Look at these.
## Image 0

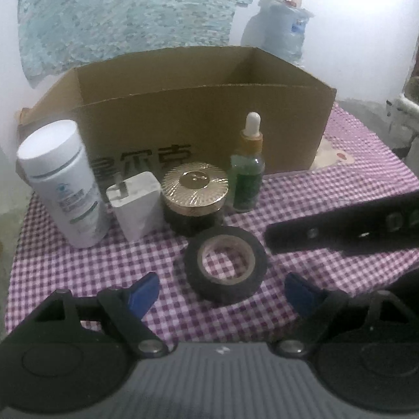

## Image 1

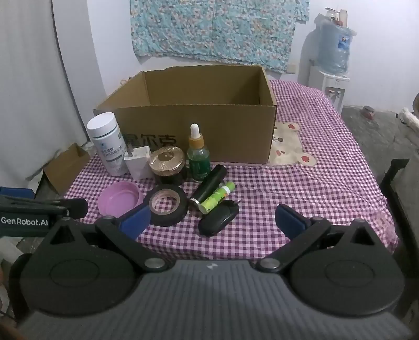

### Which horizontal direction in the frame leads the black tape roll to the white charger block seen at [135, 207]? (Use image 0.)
Left.

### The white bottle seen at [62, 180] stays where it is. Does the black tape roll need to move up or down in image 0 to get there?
Up.

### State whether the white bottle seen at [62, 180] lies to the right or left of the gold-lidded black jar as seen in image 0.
Left.

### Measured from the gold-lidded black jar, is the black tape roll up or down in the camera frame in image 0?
Down.

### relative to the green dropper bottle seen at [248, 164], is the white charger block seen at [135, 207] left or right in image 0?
Left.

